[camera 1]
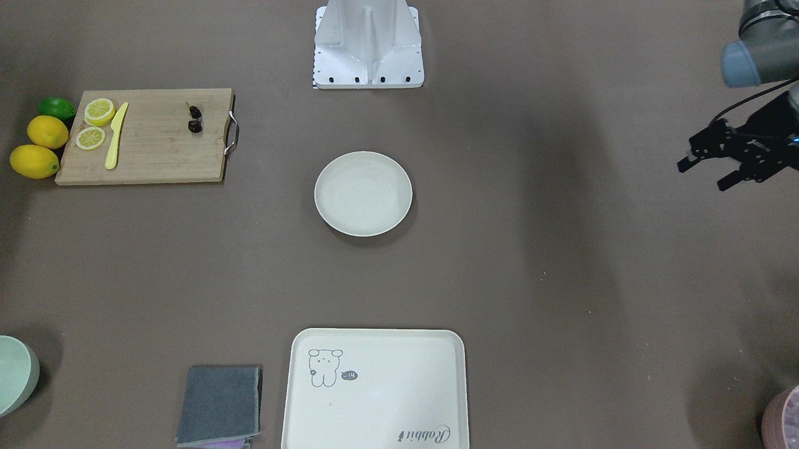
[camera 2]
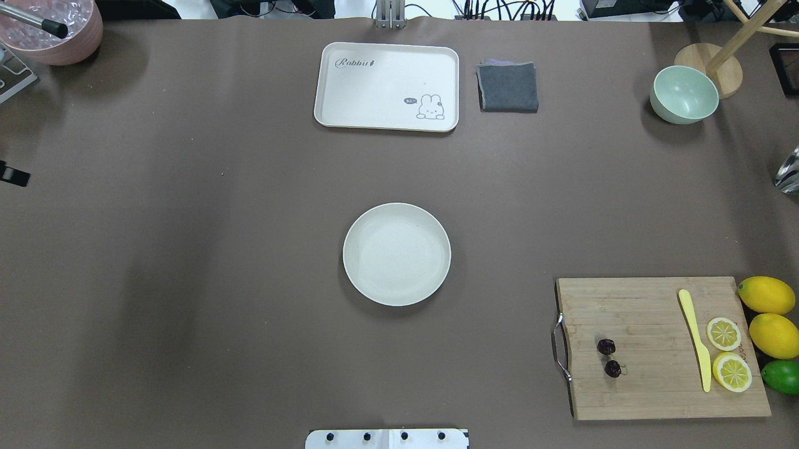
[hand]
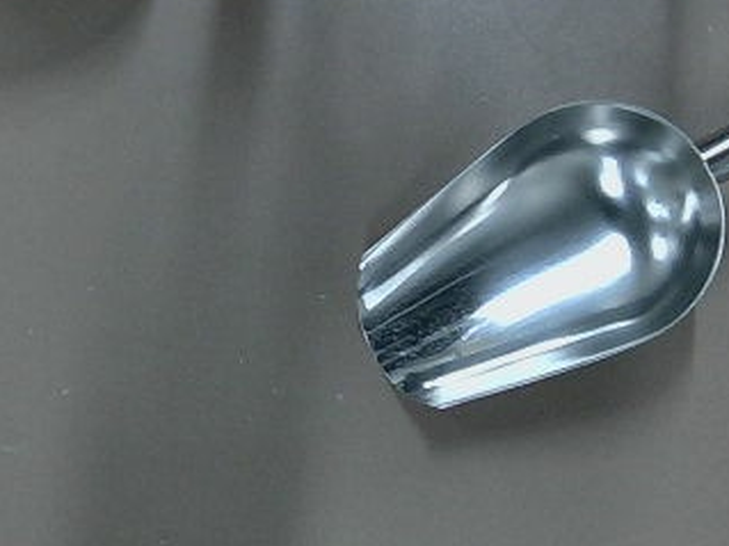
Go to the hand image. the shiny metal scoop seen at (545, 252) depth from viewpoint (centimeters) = 42
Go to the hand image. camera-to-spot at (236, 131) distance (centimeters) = 46
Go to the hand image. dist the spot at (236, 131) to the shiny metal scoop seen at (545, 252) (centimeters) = 14
